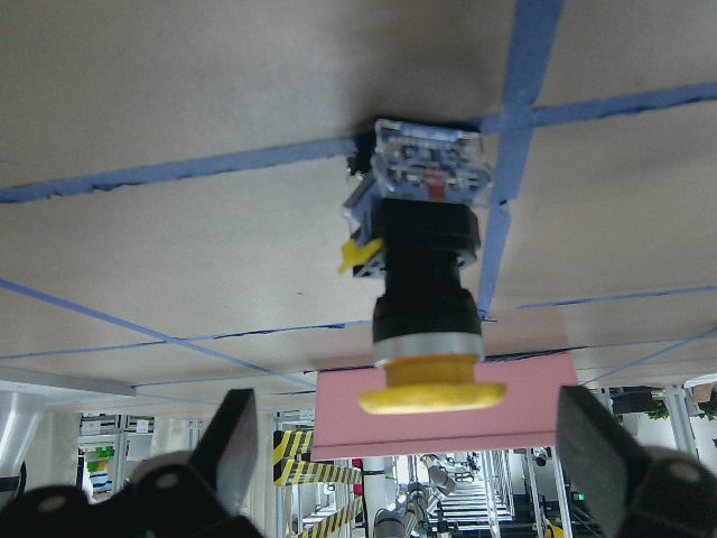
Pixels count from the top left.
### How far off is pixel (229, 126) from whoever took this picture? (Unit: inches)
5.6 inches, roughly.

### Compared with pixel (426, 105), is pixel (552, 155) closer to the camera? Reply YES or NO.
NO

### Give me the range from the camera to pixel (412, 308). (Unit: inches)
It's about 5.2 inches away.

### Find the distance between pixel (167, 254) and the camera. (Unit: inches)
Depth: 9.2 inches.

